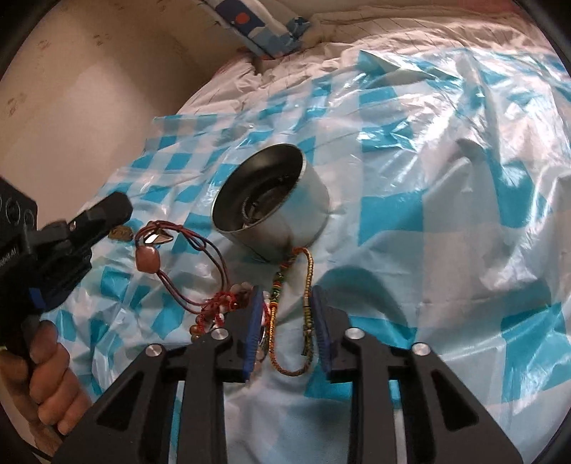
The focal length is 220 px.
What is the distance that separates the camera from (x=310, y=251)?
0.17 metres

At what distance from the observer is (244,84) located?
22.68 inches

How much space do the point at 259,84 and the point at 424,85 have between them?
0.56m

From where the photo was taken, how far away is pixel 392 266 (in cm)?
11.5

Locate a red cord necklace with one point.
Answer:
[200, 257]

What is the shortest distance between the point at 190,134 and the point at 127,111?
47.4 cm

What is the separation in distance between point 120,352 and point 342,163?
0.37m

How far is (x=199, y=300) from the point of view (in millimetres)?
204

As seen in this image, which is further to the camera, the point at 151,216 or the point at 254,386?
the point at 151,216

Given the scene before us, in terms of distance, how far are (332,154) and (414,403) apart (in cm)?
22.0

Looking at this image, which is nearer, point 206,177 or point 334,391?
point 334,391

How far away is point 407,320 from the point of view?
104 mm

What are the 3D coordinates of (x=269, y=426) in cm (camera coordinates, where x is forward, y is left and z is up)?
(9.1, 0.9, -10.6)

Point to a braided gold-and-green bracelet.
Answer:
(286,311)

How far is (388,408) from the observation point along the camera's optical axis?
0.04 m

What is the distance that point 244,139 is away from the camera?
0.38m

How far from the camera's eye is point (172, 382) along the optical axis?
62 mm

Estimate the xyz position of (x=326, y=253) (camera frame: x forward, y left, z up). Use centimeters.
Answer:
(16.0, -2.9, -1.0)
